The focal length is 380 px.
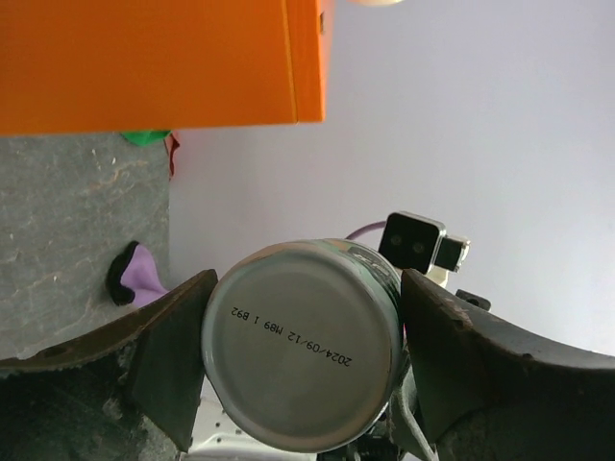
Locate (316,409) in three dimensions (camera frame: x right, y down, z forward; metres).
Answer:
(0.001, 0.054, 0.112)

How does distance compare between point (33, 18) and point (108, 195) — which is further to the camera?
point (108, 195)

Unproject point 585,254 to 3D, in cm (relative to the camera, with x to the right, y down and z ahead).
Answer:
(52.9, 4.9, 72.1)

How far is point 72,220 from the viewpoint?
0.486 meters

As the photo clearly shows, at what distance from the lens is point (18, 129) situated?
0.171 meters

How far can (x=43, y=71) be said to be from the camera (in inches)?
6.04

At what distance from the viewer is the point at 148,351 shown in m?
0.087

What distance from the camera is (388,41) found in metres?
0.765

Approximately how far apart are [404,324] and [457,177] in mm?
678

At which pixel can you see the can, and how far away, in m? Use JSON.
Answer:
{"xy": [303, 346], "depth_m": 0.113}

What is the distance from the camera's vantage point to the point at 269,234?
0.795m

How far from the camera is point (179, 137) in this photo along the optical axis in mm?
781

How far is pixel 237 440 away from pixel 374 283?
46.6 cm

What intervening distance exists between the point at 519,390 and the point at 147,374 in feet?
0.253

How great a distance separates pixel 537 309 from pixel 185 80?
2.596 feet

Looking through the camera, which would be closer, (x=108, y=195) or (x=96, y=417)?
(x=96, y=417)

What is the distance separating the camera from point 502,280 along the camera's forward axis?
0.738m

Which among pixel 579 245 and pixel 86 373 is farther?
pixel 579 245
